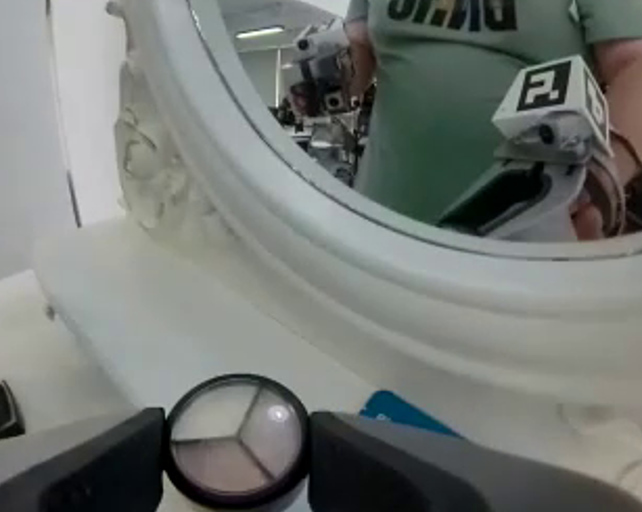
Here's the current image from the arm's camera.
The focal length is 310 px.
Which is closest to the camera between the spot at pixel (187, 90) and the round compact at (237, 446)?
=> round compact at (237, 446)
From this vantage point, how far off is the spot at pixel (270, 222)? (Unit: inches) Just the number.
=> 7.4
Please tell me the depth of the spot at pixel (479, 427) as seen from the camera. (Unit: inches) Just the number.
=> 6.5
Please tell me the depth of the spot at pixel (153, 44) as seen from the camera. (Unit: inches) Just the number.
=> 7.9
If you stretched a string from the round compact at (237, 446) straight to the spot at pixel (243, 460), how long would it be? (Unit: inches) Just the number.
=> 0.2
